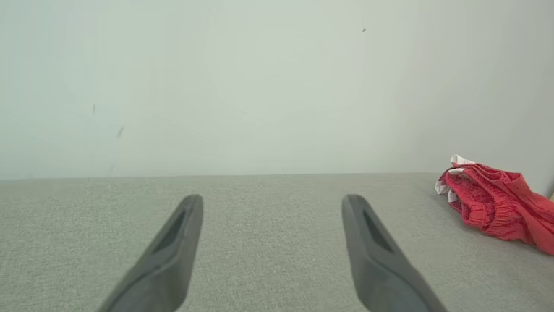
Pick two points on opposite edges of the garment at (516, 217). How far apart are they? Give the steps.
Physical size ≈ 7.0 cm
Edge pixels: (509, 239), (527, 185)
Size in the image = √((527 - 509)² + (239 - 185)²) = 57 px
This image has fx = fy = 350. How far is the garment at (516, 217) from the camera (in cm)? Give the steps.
Depth = focal length · physical size / size in the image = 350 · 7.0 / 57 = 43.0 cm
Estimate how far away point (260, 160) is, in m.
0.63
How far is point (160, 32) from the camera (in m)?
0.46
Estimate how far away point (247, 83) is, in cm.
54.6
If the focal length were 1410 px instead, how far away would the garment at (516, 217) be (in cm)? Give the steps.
Depth = focal length · physical size / size in the image = 1410 · 7.0 / 57 = 173.2 cm
